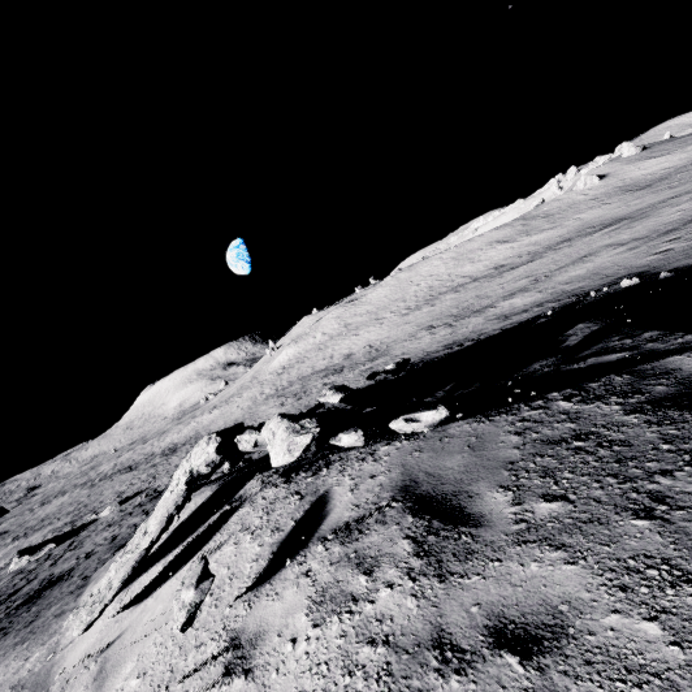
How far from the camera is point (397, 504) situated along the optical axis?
12.6 feet

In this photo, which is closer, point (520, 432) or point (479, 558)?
point (479, 558)

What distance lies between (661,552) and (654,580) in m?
0.21

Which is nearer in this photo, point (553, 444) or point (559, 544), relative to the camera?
point (559, 544)

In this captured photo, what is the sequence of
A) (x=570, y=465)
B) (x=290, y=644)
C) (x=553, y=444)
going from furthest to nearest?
(x=553, y=444) > (x=570, y=465) > (x=290, y=644)

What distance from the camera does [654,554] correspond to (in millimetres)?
2279

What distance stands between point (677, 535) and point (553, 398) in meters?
2.31

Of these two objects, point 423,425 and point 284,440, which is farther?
point 284,440

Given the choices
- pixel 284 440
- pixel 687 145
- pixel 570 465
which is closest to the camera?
pixel 570 465

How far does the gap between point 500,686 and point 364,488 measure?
8.42 feet

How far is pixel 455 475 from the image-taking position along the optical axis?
12.6 ft

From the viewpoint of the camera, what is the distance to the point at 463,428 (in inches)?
186

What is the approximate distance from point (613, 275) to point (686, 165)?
2000 inches

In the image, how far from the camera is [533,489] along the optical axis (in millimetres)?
3217

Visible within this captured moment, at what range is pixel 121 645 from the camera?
4878mm

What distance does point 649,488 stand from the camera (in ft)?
9.04

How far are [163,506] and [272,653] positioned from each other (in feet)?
15.2

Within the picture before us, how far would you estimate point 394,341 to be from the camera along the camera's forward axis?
4746 cm

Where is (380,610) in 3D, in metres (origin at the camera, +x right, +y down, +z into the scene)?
(0.24, 1.78, 2.79)

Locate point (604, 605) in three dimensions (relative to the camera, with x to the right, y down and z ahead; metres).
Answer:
(1.36, 1.37, 2.14)

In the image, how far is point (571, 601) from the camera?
224 centimetres

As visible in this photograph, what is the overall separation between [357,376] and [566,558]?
37744 millimetres

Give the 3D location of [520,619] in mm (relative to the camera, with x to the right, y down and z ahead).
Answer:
(972, 1519, 2277)
